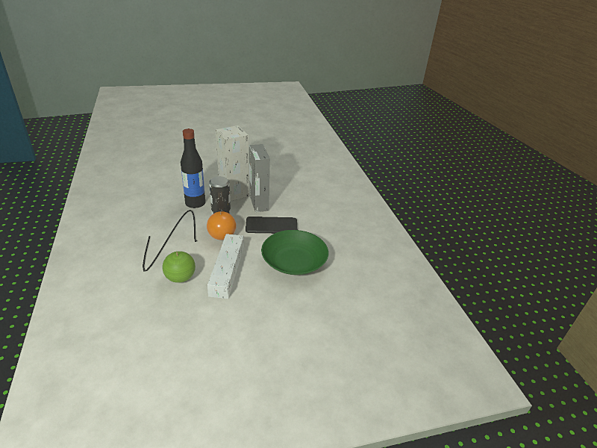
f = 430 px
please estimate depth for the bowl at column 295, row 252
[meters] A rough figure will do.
1.1m
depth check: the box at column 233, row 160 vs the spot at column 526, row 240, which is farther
the spot at column 526, row 240
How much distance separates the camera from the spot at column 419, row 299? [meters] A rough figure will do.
1.0m
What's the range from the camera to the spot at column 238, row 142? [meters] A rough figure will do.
1.2m
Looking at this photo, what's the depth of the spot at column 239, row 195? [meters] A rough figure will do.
1.3m
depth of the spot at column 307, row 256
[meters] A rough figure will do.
1.1m
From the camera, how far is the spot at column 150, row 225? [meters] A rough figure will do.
1.2m
